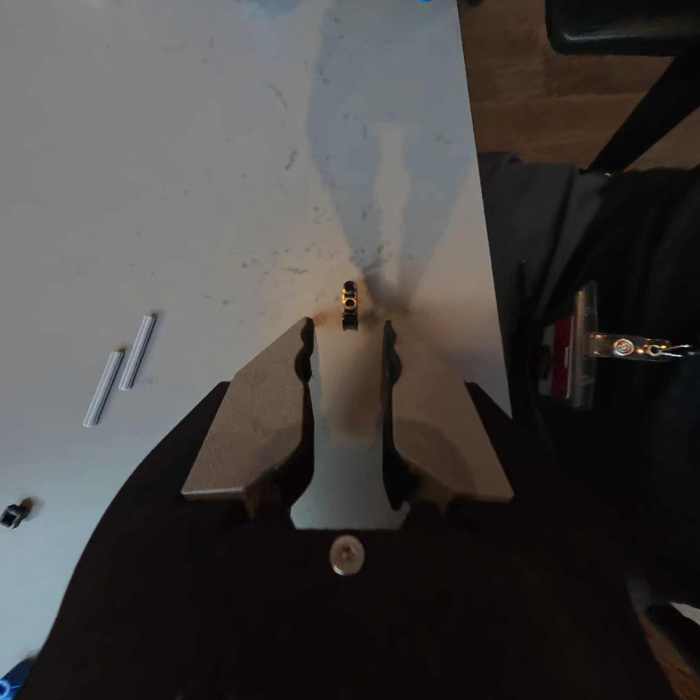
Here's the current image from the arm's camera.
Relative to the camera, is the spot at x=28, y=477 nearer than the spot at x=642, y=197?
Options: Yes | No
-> Yes
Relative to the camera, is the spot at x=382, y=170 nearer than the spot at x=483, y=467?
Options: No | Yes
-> No
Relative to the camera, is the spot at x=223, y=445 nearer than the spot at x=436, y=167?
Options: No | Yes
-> Yes
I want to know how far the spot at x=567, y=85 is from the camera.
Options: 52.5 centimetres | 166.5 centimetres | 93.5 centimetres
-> 93.5 centimetres
